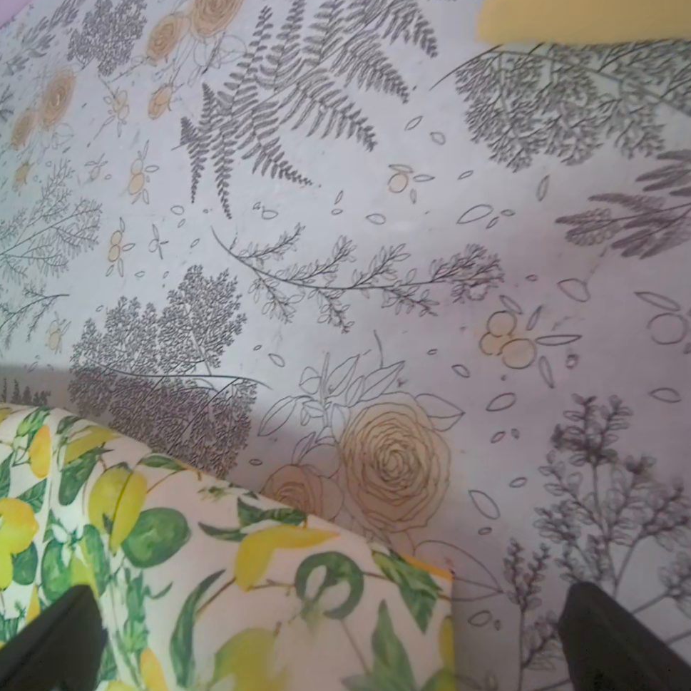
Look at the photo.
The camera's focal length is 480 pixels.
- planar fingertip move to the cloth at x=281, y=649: 1.3 centimeters left / 2.5 centimeters down
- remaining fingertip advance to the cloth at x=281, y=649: 1.0 centimeters
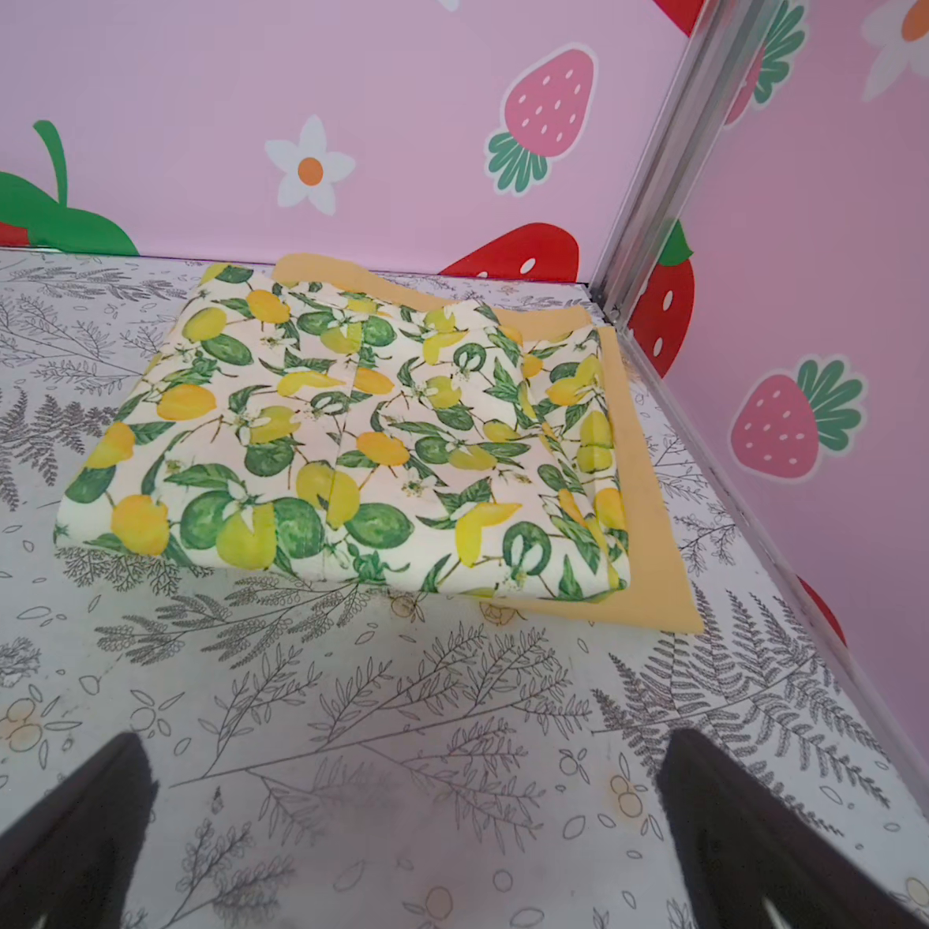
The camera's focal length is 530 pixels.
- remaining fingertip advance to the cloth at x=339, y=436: 14.8 centimeters
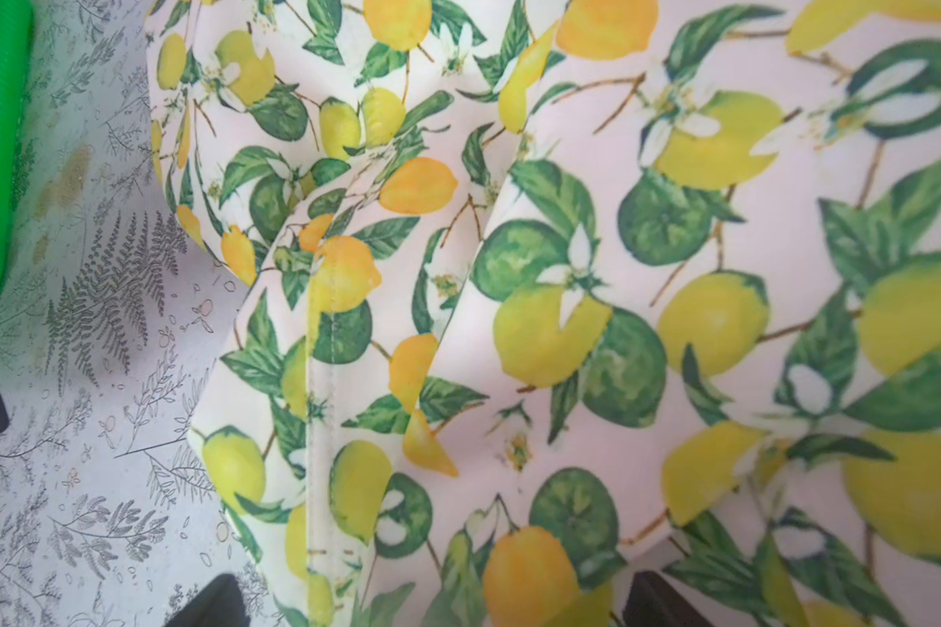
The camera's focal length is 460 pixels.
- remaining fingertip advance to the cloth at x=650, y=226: 3.7 centimeters
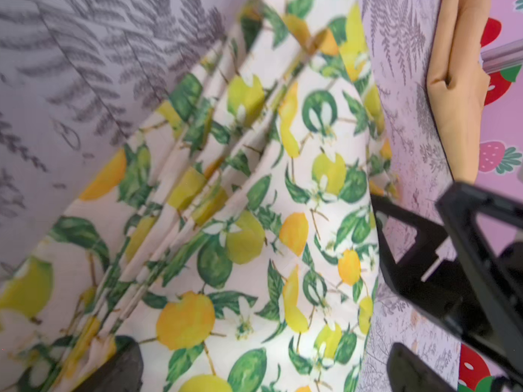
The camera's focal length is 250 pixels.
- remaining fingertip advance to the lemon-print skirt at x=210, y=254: 2.0 centimeters
